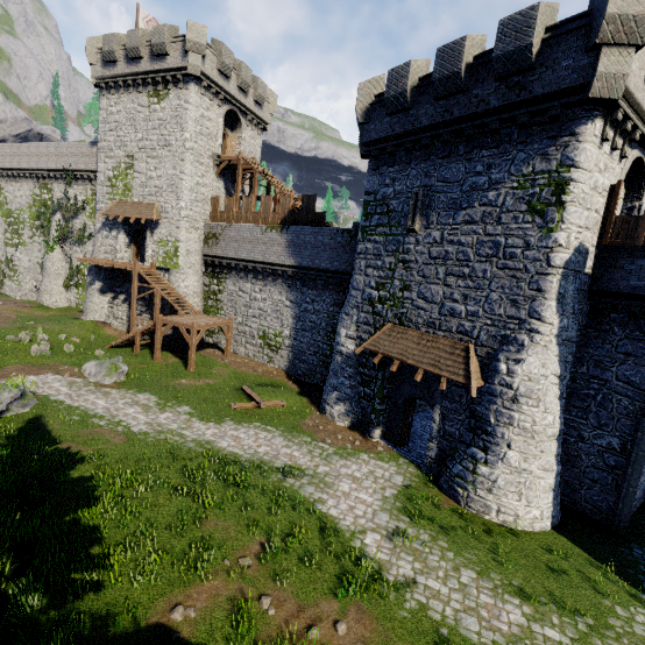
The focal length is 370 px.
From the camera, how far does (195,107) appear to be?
89.7 ft

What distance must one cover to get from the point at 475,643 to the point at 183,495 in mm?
9085

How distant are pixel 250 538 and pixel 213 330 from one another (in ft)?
72.4

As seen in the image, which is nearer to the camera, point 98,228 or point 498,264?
point 498,264

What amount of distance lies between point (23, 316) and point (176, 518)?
1290 inches

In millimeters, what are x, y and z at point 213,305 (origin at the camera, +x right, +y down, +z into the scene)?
(-9083, -1394, 30831)

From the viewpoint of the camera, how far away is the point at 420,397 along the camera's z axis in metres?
16.7

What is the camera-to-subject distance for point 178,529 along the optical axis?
10557 millimetres

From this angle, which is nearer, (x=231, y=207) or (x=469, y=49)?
(x=469, y=49)

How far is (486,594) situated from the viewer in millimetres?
10026

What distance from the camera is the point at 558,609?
987 cm

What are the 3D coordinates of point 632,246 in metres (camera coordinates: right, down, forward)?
(10.63, -2.61, 13.06)

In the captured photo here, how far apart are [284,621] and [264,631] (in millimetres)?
509

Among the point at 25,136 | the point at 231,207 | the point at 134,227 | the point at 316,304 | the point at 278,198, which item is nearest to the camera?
the point at 316,304

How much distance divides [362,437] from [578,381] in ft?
31.0

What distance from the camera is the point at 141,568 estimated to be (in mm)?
9278

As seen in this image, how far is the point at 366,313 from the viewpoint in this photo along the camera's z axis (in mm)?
19080

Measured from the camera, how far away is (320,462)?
613 inches

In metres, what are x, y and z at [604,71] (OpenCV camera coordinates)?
(8.12, -7.22, 10.96)

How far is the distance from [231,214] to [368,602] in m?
26.6

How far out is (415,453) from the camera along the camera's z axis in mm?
17547

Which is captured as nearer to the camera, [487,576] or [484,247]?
[487,576]

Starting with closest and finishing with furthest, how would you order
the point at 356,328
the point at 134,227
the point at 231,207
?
the point at 356,328 < the point at 231,207 < the point at 134,227
